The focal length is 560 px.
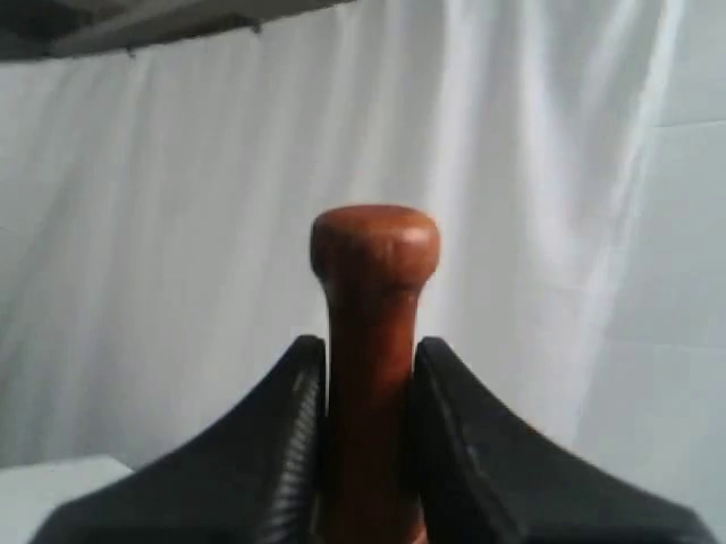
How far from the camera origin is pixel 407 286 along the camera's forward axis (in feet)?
0.33

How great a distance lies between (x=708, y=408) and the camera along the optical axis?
23.86 inches

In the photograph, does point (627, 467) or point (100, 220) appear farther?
point (100, 220)

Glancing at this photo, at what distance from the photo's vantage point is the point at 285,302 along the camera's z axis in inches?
35.24

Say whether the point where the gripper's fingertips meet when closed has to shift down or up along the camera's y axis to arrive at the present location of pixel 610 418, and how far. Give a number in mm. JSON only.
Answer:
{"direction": "down", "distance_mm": 163}

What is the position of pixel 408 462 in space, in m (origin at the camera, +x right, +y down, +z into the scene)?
(0.010, 0.044, 0.116)

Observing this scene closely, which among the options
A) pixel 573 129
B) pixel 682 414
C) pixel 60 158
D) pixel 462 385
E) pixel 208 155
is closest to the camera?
pixel 462 385

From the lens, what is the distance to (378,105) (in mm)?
836

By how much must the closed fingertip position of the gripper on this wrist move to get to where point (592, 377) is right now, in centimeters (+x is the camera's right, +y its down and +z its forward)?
(27.4, 12.0, 55.3)

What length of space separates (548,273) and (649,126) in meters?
0.21

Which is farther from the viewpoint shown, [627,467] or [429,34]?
[429,34]

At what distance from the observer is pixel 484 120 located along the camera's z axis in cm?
77.3

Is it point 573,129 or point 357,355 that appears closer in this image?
point 357,355

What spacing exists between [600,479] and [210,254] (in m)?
0.97

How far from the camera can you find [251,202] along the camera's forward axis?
37.67 inches

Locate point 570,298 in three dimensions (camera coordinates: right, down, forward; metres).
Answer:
(0.257, 0.061, 0.696)

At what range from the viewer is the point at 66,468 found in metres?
0.99

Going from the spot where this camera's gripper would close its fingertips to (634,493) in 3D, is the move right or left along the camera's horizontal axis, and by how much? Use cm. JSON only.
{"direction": "right", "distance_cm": 2.8}

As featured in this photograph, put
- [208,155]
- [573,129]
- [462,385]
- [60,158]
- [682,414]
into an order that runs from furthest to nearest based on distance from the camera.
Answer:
1. [60,158]
2. [208,155]
3. [573,129]
4. [682,414]
5. [462,385]

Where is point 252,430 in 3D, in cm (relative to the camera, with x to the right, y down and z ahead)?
(-1.5, 2.5, 7.8)

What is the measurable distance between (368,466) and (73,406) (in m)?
1.19

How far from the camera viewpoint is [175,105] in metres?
1.08

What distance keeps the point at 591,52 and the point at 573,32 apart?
40mm

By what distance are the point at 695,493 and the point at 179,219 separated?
2.880 feet

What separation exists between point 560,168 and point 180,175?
68.2 centimetres

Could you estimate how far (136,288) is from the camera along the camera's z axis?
1.07 m

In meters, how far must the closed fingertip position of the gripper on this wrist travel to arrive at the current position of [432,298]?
0.68
